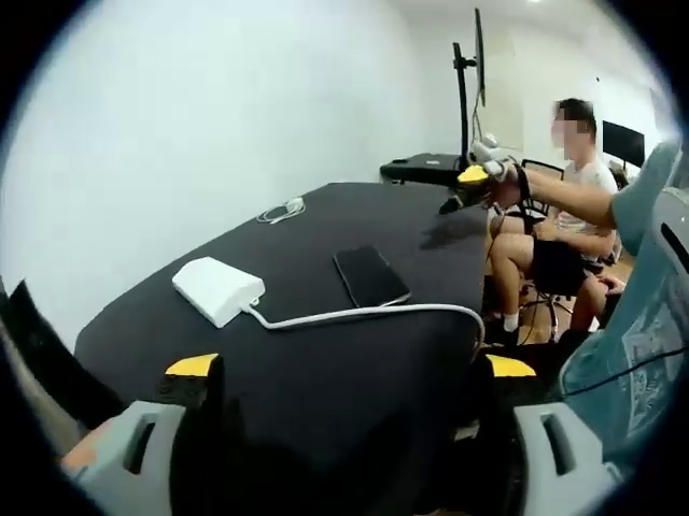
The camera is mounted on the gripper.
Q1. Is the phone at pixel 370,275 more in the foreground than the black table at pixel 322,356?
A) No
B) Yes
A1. A) No

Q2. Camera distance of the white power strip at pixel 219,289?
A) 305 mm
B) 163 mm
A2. A) 305 mm

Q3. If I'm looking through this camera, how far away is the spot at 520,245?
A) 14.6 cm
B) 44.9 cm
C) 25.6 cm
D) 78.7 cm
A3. D) 78.7 cm

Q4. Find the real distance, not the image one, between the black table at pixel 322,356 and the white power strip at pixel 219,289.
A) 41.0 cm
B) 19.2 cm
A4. B) 19.2 cm

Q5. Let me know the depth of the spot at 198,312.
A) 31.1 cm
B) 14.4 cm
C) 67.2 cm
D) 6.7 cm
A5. A) 31.1 cm

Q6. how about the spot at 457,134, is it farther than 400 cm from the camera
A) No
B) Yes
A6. A) No

